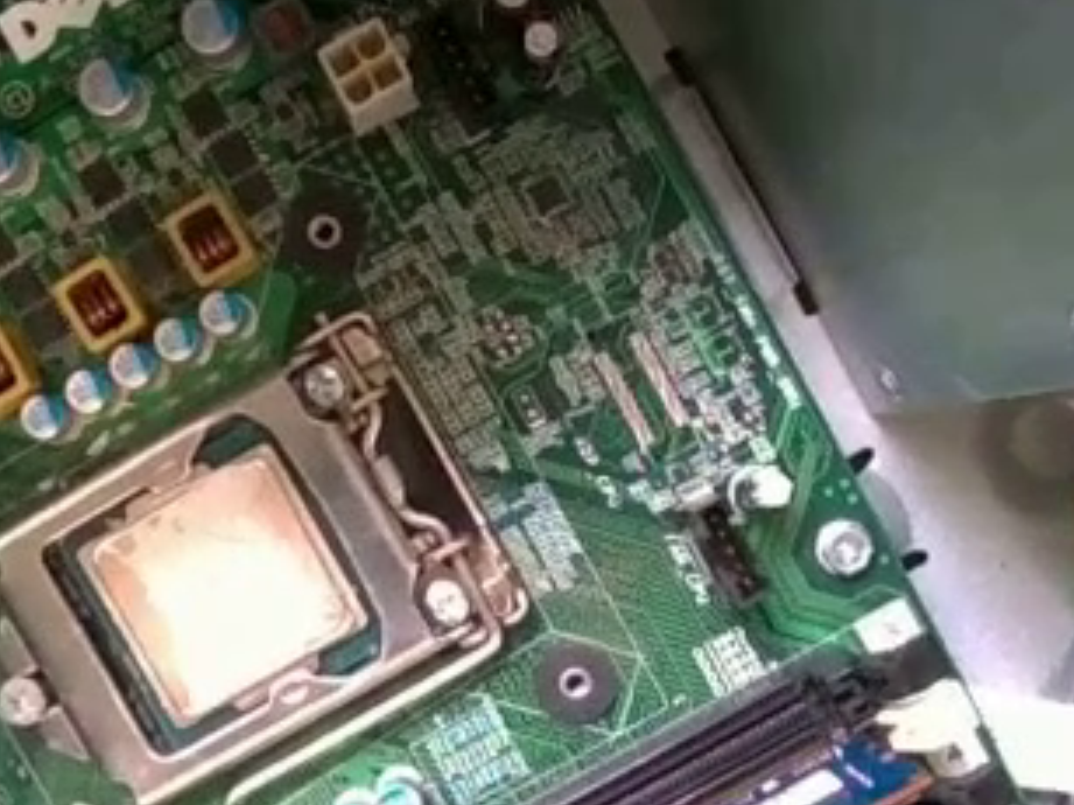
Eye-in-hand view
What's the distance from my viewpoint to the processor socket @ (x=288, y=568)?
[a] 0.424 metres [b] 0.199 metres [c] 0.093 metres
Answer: [b] 0.199 metres
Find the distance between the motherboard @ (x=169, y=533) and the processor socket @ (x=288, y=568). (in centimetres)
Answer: 1.8 centimetres
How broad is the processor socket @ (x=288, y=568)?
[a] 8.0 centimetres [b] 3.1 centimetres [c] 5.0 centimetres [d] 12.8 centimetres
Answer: [c] 5.0 centimetres
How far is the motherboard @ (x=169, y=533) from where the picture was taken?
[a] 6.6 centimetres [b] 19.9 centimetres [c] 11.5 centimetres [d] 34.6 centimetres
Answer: [b] 19.9 centimetres
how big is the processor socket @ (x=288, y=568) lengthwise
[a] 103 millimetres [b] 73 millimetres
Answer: [b] 73 millimetres
